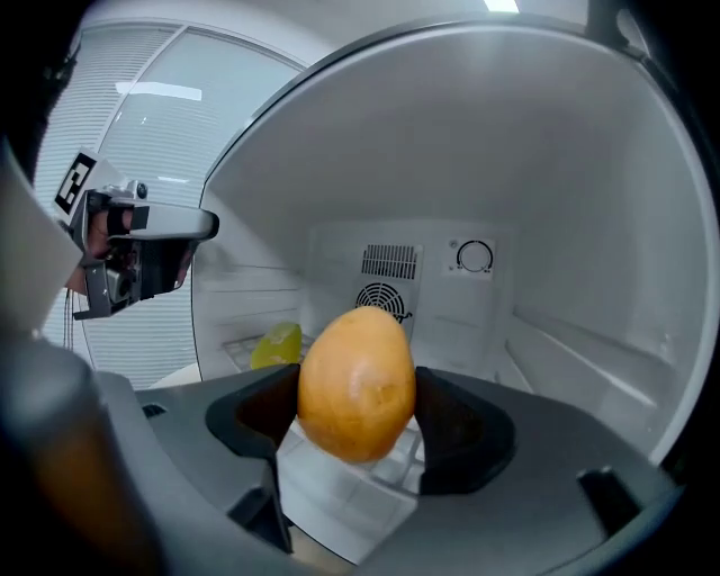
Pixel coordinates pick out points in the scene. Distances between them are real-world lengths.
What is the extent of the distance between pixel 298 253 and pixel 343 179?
0.20 meters

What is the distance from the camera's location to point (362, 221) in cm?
27.3

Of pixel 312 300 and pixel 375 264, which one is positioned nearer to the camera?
pixel 375 264

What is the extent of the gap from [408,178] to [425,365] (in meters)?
0.24

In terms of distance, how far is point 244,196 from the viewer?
20.1 centimetres

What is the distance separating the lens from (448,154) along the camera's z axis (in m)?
0.09

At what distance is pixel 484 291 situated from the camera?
0.619ft

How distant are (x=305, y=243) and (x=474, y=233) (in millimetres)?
291

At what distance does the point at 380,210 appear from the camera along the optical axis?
22.5cm

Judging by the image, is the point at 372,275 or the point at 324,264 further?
the point at 324,264

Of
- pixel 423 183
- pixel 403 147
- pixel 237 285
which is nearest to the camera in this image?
pixel 403 147

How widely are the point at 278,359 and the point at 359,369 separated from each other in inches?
4.83

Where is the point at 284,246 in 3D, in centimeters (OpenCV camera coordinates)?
(-13.8, -7.0, 29.0)

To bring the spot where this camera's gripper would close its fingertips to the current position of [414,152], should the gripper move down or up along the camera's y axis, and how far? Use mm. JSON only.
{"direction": "up", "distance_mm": 147}

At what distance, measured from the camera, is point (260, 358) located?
154mm

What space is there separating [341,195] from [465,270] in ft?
0.61

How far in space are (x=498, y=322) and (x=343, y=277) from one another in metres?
0.25

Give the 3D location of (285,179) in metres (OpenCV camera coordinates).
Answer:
(-0.082, -0.117, 0.161)

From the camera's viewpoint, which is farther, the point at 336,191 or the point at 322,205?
the point at 322,205

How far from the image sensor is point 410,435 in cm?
22.9

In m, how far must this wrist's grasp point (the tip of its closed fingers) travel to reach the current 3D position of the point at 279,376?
0.05

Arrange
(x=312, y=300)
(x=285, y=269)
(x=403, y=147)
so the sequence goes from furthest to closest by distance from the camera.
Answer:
(x=312, y=300) > (x=285, y=269) > (x=403, y=147)

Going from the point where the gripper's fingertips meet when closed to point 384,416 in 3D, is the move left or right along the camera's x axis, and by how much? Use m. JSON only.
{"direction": "right", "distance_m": 0.018}

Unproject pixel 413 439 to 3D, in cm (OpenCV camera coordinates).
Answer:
(9.2, 26.6, 22.6)

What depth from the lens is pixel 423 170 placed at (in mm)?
118

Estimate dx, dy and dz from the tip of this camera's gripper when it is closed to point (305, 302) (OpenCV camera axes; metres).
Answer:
(-0.107, -0.018, 0.240)

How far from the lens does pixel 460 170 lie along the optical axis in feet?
0.34
